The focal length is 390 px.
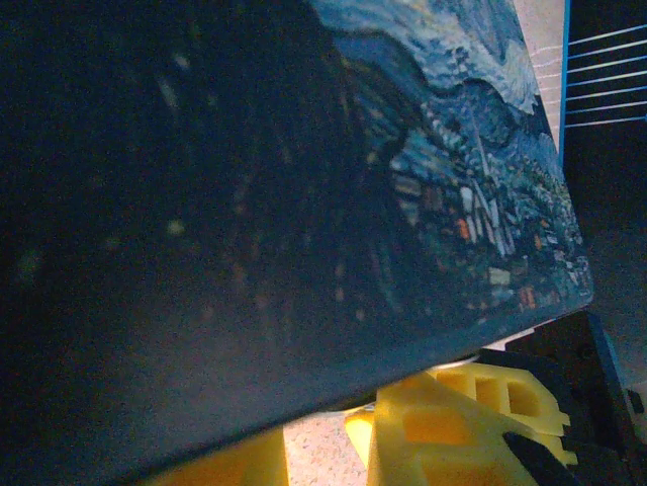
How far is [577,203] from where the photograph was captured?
55.6 centimetres

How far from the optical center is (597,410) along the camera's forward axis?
0.13 meters

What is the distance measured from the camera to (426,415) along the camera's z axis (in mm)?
68

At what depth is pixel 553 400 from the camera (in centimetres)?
12.9

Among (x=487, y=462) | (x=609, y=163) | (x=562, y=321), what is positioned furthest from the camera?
(x=609, y=163)

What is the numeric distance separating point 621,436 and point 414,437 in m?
0.10

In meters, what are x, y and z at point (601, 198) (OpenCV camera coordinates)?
(0.383, -0.060, 0.537)

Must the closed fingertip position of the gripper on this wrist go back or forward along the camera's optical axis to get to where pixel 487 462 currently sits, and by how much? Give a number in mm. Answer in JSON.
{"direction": "back", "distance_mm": 38}

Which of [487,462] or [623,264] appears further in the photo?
[623,264]

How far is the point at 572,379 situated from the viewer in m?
0.15

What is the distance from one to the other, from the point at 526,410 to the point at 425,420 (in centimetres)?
8.2

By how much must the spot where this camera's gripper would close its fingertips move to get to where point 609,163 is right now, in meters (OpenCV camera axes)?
(0.385, -0.141, 0.433)

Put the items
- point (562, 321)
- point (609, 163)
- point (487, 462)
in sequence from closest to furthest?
point (487, 462), point (562, 321), point (609, 163)

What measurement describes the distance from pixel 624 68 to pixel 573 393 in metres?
0.55

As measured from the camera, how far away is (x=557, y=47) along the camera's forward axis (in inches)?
18.16

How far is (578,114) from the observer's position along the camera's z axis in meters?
0.54

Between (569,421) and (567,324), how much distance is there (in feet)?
0.14

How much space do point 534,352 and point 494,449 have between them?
0.418 ft

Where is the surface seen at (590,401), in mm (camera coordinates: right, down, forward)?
(94, 56, 137)

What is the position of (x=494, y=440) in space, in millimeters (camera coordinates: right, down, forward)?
(26, 31, 60)

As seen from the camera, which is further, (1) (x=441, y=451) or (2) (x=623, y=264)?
(2) (x=623, y=264)

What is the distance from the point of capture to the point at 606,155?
52.7 cm

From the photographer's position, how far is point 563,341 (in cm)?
15.5

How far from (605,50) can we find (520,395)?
0.58m

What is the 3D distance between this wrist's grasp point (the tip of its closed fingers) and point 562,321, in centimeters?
11.7
